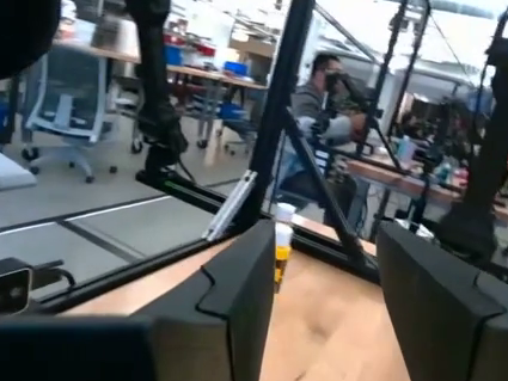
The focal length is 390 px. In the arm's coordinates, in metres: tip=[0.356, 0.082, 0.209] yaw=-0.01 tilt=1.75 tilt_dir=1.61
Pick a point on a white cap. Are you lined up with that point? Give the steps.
White cap: at (285, 232)
Going straight down, the gripper lands: below the picture
Gap right in the picture ≈ 0.007 m
Gap up in the picture ≈ 0.363 m
Picture right, in the arm's axes = (cos(yaw), sin(yaw)) = (cos(-0.01), sin(-0.01)) = (1.000, -0.010)
Picture up, in the arm's axes = (-sin(yaw), cos(yaw)) = (0.010, 1.000)
Move = gap right × picture right + gap up × picture up = 0.007 × (1.000, -0.010) + 0.363 × (0.010, 1.000) = (0.011, 0.363) m
New position = tip + move = (0.356, 0.082) + (0.011, 0.363) = (0.367, 0.445) m
Distance to move = √(0.011² + 0.363²) = 0.363 m
Lined up (within 0.02 m)? 0.363 ≥ 0.02, so no
